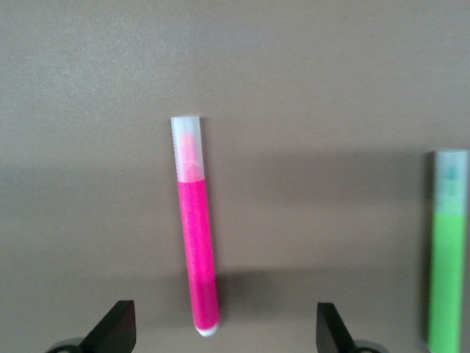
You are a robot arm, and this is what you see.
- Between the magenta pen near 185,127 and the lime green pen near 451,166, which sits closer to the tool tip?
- The magenta pen.
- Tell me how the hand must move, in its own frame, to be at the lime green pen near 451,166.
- 12.2 cm to the right, 7.2 cm up, 2.5 cm forward.
